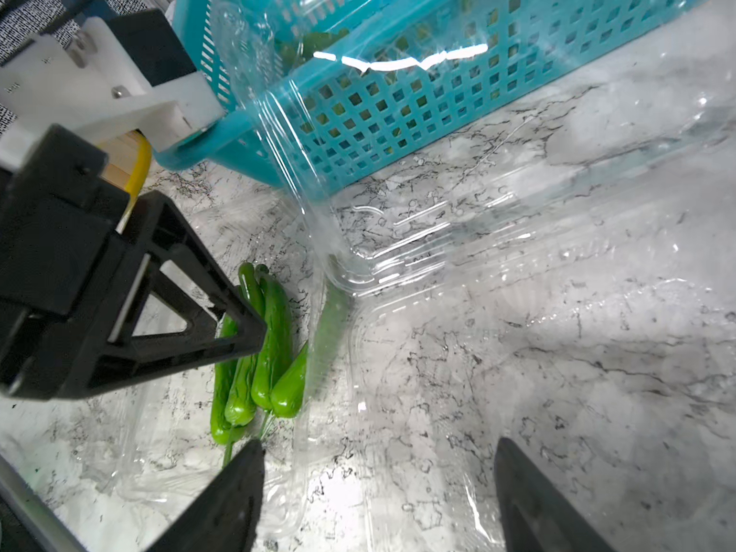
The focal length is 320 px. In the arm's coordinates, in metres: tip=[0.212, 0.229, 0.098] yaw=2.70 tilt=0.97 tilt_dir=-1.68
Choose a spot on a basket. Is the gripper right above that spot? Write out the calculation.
Basket: at (379, 113)
Spot straight below the gripper: (452, 450)
Gap right in the image ~ -0.018 m
Gap up in the image ~ 0.180 m
Image right, in the arm's axes = (cos(yaw), sin(yaw)) = (cos(2.70), sin(2.70)) = (-0.904, 0.427)
Image up, in the arm's axes = (-sin(yaw), cos(yaw)) = (-0.427, -0.904)
Move = gap right * image right + gap up * image up = -0.018 * (-0.904, 0.427) + 0.180 * (-0.427, -0.904) = (-0.061, -0.170) m
New position = tip + move = (0.212, 0.229) + (-0.061, -0.170) = (0.151, 0.059) m
Distance to move = sqrt((-0.061)**2 + (-0.170)**2) = 0.181 m
Lined up (within 0.02 m)? 0.181 >= 0.02, so no
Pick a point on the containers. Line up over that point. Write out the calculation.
Containers: at (429, 249)
Spot straight below the gripper: (452, 450)
Gap right in the image ~ -0.005 m
Gap up in the image ~ 0.114 m
Image right, in the arm's axes = (cos(yaw), sin(yaw)) = (cos(2.70), sin(2.70)) = (-0.904, 0.427)
Image up, in the arm's axes = (-sin(yaw), cos(yaw)) = (-0.427, -0.904)
Move = gap right * image right + gap up * image up = -0.005 * (-0.904, 0.427) + 0.114 * (-0.427, -0.904) = (-0.044, -0.105) m
New position = tip + move = (0.212, 0.229) + (-0.044, -0.105) = (0.168, 0.124) m
Distance to move = sqrt((-0.044)**2 + (-0.105)**2) = 0.114 m
Already lined up (within 0.02 m)? 0.114 >= 0.02, so no
